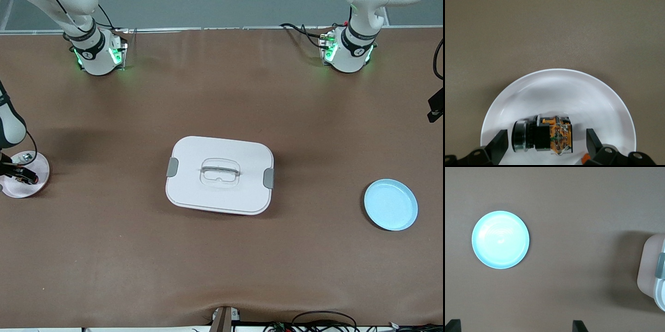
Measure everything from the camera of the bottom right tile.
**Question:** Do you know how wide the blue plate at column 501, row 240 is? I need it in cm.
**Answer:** about 18.8 cm

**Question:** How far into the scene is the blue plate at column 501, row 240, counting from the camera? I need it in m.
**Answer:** about 0.619 m

